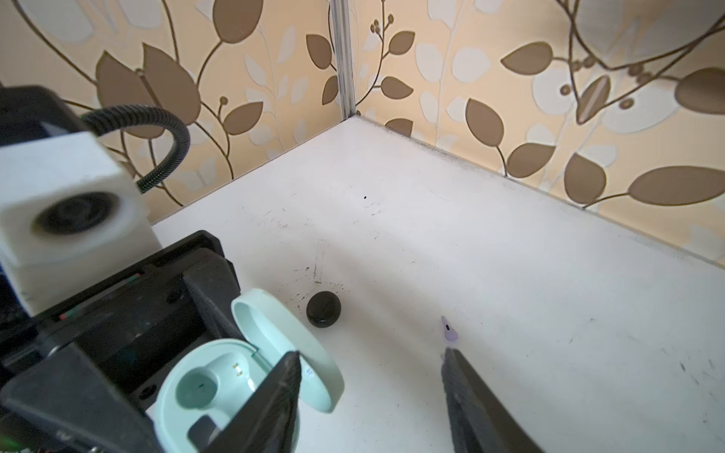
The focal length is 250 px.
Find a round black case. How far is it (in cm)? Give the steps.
Position in the image: (323, 309)
Endpoints: (306, 309), (341, 309)
Size in pixels = 341 - 306 = 35 px
Physical size ~ 4.9 cm
Distance = focal length * physical size / size in pixels = 250 * 4.9 / 35 = 35.0 cm
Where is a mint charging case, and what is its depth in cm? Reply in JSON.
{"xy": [208, 388], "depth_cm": 10.7}
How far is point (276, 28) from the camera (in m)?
0.583
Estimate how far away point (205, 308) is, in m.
0.140
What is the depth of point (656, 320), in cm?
35.7
